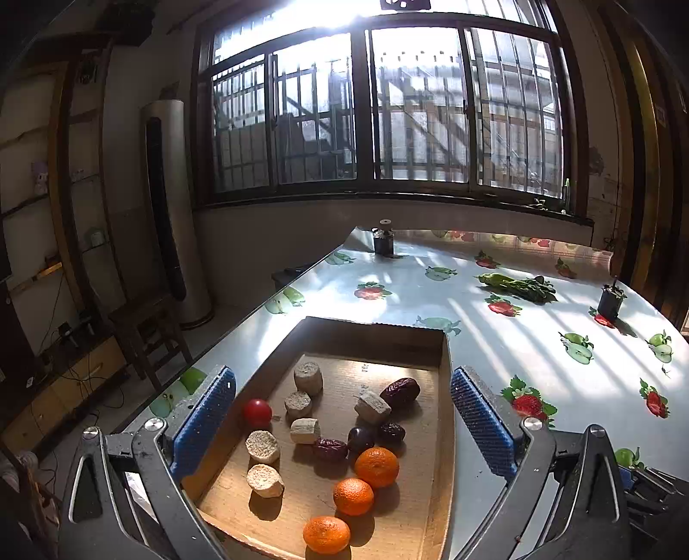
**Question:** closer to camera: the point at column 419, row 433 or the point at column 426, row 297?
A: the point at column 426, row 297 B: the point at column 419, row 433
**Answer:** B

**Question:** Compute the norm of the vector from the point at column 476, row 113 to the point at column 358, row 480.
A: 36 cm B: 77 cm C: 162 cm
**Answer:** C

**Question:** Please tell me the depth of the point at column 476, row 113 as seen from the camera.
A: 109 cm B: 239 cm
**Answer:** A

